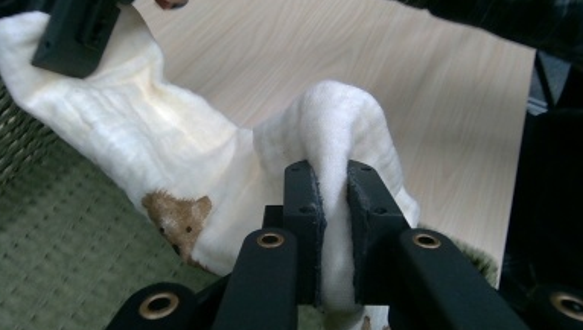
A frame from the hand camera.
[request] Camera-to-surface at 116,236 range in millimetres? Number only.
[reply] 295
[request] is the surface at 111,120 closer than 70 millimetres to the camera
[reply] no
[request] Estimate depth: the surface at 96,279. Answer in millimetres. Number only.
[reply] 275
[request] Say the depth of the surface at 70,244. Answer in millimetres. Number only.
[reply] 290
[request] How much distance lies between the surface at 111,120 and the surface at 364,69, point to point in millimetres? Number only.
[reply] 356
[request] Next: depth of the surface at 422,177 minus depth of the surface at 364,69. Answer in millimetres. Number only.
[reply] -91
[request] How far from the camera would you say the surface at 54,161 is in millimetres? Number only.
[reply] 331
